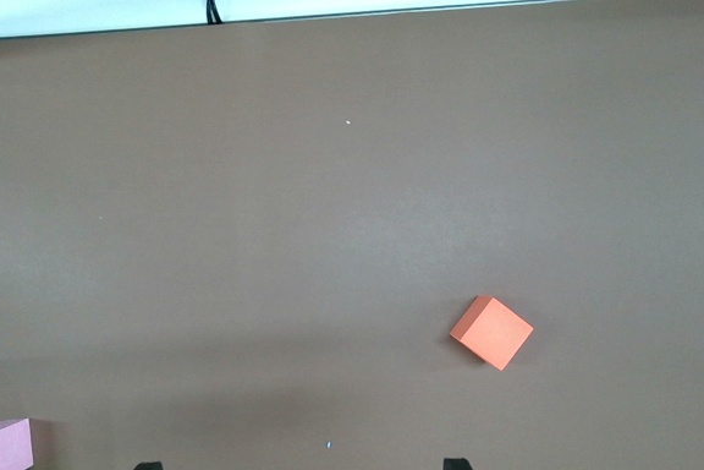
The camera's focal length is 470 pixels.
What would you say the width of the orange cube is? Measure in millimeters.

I'd put it at 77 millimeters.

